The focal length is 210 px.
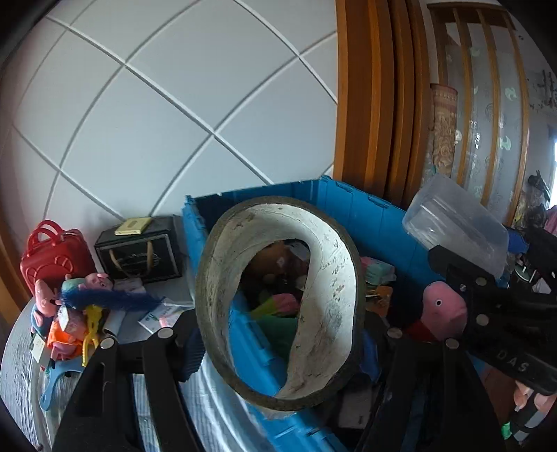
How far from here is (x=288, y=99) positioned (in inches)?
24.72

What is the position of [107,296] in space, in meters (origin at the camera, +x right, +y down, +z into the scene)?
(-0.459, 0.165, 0.422)

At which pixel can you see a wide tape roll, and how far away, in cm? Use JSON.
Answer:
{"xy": [279, 296], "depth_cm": 34.2}

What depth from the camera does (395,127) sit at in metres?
0.68

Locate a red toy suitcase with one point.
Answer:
(52, 254)

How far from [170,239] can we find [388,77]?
0.93m

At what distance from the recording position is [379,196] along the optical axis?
2.562 ft

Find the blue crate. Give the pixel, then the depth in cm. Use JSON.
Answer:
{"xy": [348, 205], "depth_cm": 52.6}

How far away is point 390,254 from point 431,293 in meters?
0.15

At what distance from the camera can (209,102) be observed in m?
0.55

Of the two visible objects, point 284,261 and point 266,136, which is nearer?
point 284,261

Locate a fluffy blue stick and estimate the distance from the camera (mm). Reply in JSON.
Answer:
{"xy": [111, 301], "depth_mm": 428}

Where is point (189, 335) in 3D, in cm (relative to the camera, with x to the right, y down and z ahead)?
(-3.7, 4.2, 7.7)

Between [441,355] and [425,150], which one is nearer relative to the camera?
[441,355]

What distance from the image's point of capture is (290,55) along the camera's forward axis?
0.54 metres

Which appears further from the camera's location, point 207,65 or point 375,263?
point 207,65

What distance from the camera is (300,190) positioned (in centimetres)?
59.3

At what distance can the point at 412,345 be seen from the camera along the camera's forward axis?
0.06 meters

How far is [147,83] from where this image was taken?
438 millimetres

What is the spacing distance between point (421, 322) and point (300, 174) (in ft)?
2.11

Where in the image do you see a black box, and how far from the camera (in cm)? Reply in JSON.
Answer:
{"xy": [139, 254], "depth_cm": 56.2}

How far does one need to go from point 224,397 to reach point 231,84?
0.83m
